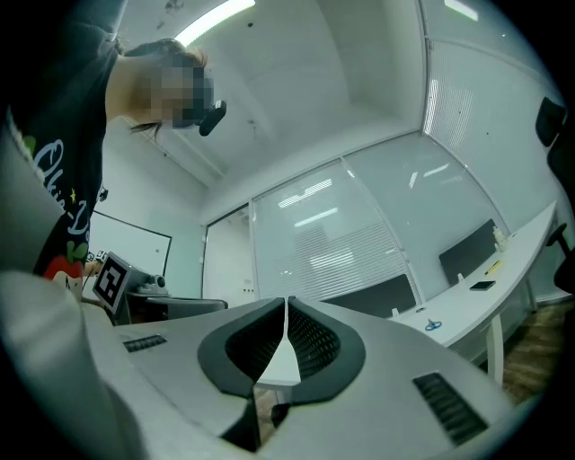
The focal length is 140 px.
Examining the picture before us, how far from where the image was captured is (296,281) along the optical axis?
1.07 meters

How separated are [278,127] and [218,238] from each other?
7.141ft

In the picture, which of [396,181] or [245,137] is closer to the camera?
[396,181]

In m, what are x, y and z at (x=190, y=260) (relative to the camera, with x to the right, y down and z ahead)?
(-1.266, 0.425, 1.535)

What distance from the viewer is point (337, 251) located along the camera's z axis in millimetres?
1042

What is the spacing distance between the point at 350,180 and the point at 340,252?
0.75 meters

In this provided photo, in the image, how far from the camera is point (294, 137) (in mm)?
1997

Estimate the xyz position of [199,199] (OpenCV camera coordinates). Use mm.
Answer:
(-1528, -520, 2127)

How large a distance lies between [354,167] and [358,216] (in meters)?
0.61

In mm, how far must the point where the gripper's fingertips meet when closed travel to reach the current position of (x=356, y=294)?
936

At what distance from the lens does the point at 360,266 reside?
0.92 m

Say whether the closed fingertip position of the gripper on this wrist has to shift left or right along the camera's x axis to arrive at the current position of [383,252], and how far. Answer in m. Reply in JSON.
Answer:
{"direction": "right", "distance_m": 0.722}

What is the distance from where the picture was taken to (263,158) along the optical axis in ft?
6.83

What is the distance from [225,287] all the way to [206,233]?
946 mm

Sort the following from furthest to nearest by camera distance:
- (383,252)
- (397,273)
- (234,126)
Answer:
(234,126) → (383,252) → (397,273)

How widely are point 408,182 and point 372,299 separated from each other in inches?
42.35

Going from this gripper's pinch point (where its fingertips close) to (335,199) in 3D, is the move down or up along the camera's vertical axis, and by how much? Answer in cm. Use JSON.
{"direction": "up", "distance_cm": 33.8}

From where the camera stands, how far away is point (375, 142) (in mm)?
1300

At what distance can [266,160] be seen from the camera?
2015 millimetres

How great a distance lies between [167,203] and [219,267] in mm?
1163

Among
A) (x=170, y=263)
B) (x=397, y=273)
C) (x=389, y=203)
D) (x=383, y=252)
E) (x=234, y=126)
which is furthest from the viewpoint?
(x=234, y=126)

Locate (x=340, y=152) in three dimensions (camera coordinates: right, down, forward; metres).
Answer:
(0.640, -0.920, 1.453)

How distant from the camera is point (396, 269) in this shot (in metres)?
0.79

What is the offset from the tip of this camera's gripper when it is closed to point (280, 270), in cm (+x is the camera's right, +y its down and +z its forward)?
(-4.7, 32.1, 106.2)

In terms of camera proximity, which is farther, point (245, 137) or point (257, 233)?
point (245, 137)

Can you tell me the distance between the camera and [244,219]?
1.76 metres
